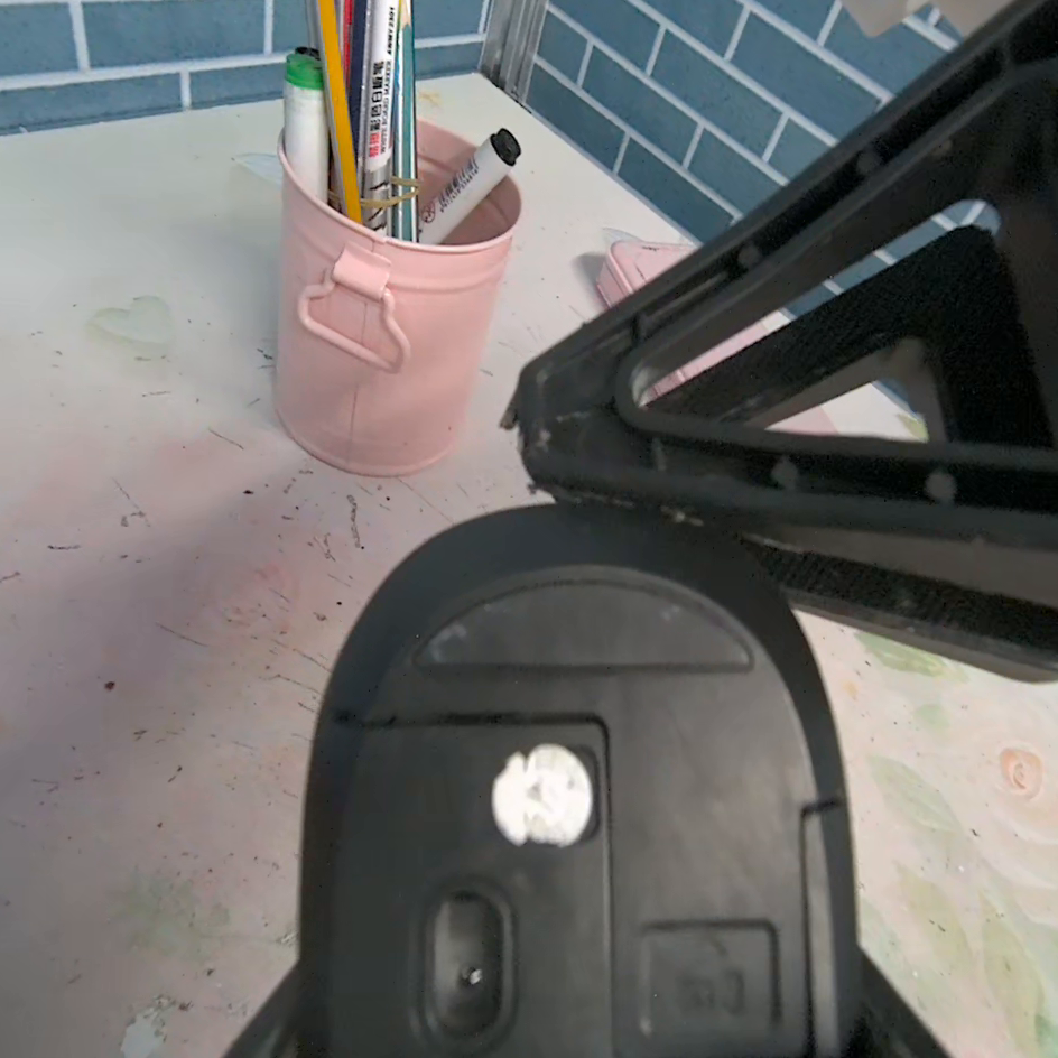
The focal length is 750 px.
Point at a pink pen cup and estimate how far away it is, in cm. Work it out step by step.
Location: (382, 334)
Opposite edges: (280, 311), (488, 331)
Apparent span = √((488 − 280)² + (331 − 311)²) = 209 px
True span ≈ 8.2 cm
Distance = focal length × true span / apparent span = 750 × 8.2 / 209 = 29.4 cm
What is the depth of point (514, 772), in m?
0.07
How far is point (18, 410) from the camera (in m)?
0.31
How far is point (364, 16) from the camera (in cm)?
25.3
